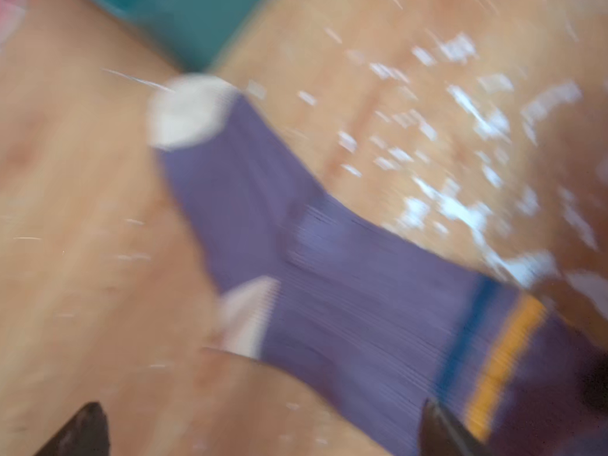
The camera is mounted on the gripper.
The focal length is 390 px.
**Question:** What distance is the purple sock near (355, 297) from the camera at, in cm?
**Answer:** Roughly 23 centimeters

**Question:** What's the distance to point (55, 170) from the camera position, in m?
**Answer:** Roughly 0.33 meters

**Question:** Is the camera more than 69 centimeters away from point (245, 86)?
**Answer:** Nope

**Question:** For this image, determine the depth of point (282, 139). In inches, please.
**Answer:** Roughly 11 inches

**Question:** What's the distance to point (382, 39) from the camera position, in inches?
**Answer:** Roughly 11 inches

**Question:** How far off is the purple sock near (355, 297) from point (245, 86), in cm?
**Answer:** Roughly 17 centimeters

